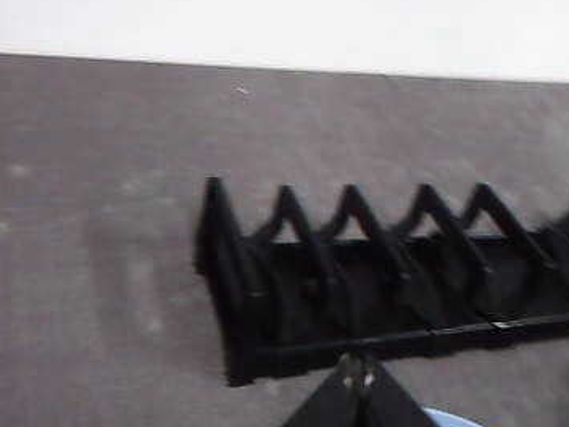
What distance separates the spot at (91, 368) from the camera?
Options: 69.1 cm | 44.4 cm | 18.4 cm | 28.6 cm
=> 44.4 cm
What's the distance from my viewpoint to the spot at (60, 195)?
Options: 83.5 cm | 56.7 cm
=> 56.7 cm
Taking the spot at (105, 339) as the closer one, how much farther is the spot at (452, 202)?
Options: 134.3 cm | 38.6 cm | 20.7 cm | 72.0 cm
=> 20.7 cm
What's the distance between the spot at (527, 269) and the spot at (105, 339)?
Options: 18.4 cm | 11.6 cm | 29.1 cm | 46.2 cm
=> 29.1 cm
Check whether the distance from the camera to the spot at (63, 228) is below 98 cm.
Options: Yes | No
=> Yes
